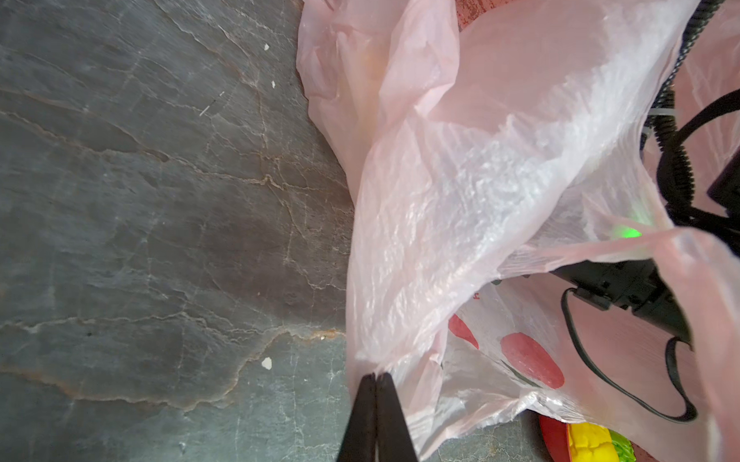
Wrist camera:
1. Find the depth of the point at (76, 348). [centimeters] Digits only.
12
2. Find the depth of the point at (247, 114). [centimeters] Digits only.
19
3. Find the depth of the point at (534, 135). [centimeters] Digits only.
8
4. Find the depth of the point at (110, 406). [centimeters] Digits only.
12
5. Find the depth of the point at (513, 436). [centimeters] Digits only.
30
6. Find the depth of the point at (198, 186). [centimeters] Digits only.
16
